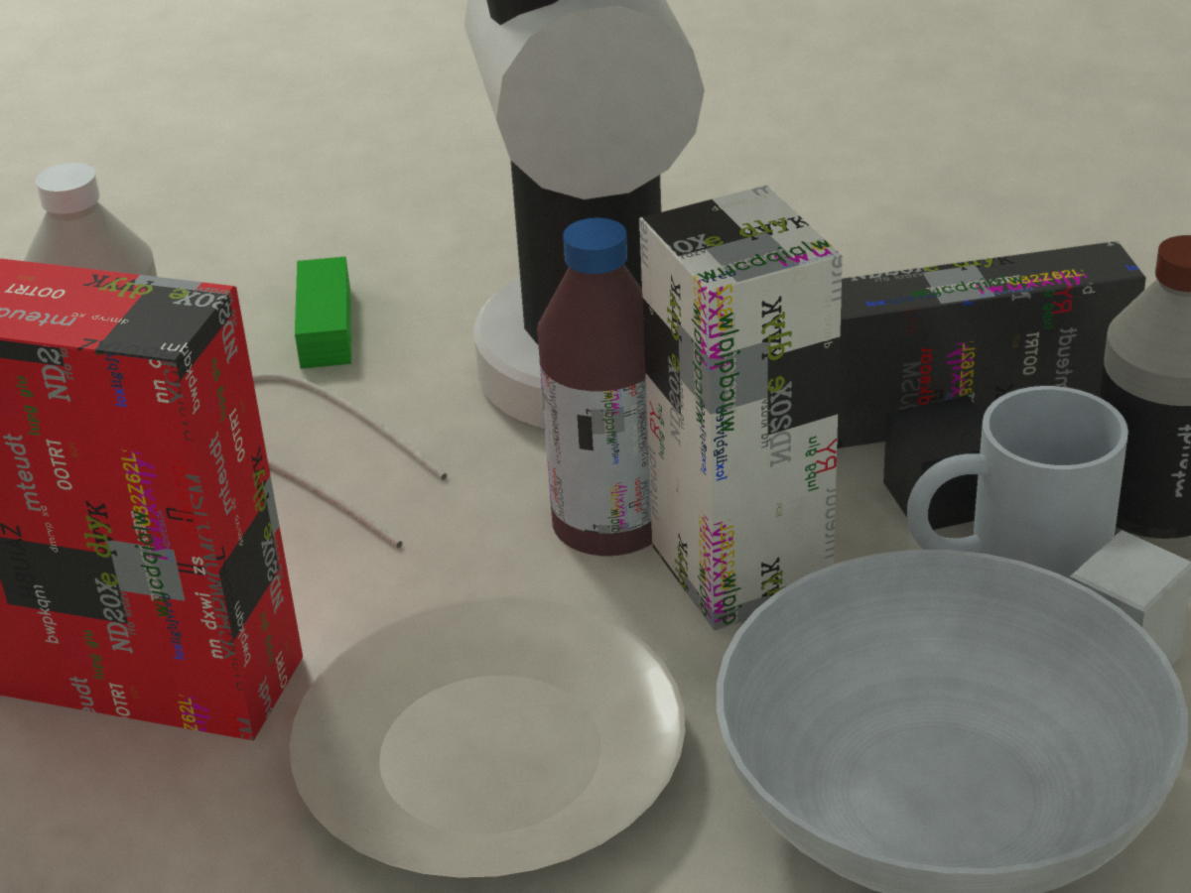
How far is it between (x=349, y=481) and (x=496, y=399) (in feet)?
0.323

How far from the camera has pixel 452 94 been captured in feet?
4.795

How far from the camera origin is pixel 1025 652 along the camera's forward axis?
0.919 m

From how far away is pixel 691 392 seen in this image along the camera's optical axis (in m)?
0.917

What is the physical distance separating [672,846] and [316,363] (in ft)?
1.412

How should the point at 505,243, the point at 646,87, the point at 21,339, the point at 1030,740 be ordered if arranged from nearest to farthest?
the point at 21,339
the point at 1030,740
the point at 646,87
the point at 505,243

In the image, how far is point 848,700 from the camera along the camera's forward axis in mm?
920

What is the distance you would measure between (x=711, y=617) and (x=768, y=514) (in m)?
0.063

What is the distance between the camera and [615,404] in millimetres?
974

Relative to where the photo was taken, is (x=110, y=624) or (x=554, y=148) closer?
(x=110, y=624)

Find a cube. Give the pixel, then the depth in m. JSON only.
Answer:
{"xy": [928, 446], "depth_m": 1.016}

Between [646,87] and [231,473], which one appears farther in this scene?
[646,87]

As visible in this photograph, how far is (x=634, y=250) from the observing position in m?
1.084

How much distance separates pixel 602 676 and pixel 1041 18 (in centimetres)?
79.2

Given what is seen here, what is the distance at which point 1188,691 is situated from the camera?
93.1cm

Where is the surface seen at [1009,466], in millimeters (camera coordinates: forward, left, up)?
(940, -193, -9)

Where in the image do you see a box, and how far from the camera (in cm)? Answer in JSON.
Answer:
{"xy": [977, 331], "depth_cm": 106.4}

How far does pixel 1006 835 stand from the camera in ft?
2.821

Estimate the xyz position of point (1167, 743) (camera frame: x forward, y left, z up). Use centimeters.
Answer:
(84.1, -23.9, -12.4)
